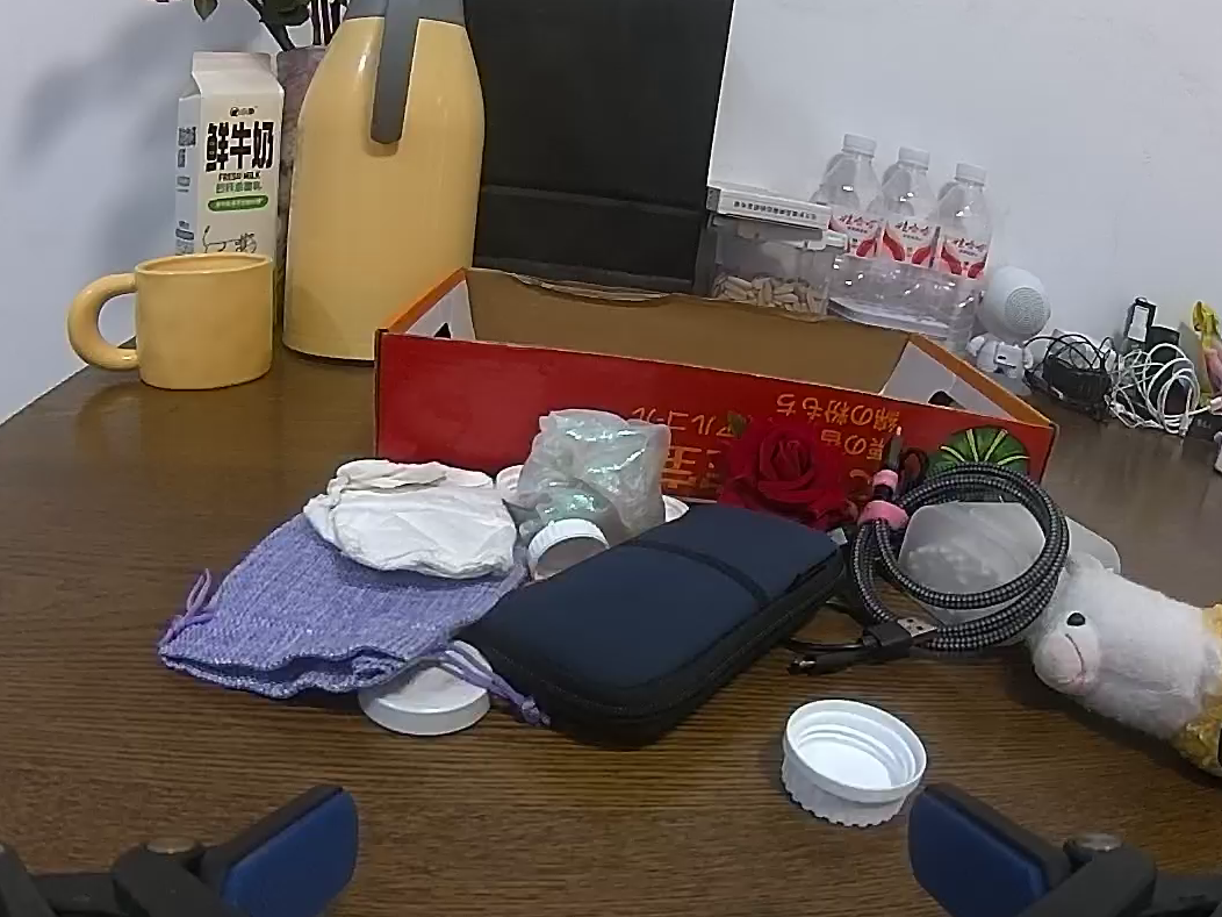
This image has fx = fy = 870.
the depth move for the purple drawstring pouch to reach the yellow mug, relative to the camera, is farther
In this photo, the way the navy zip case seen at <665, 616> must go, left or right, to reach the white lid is left.
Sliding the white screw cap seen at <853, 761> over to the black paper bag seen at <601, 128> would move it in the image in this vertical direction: up.
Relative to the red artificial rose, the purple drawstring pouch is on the left in the image.
